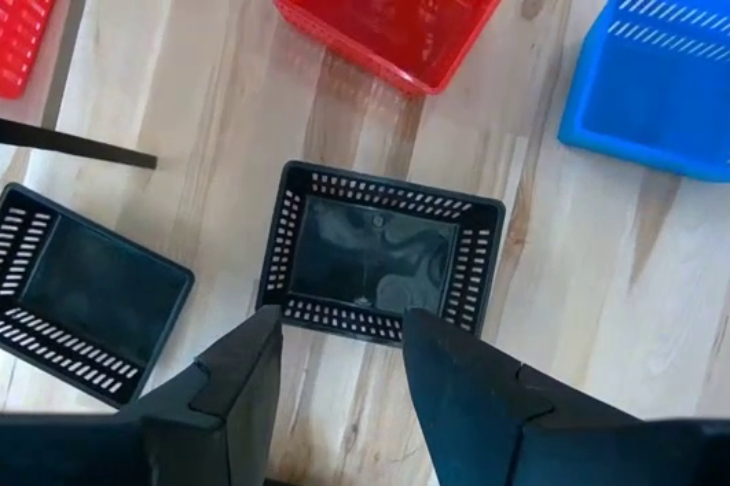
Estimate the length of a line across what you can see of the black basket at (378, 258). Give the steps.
True size ~ 11.5 cm
Edges: (364, 339), (396, 180)
Apparent size = sqrt((396 - 364)**2 + (339 - 180)**2) = 162 px
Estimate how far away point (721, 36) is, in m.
0.323
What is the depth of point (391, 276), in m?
0.364
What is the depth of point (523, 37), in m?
0.361
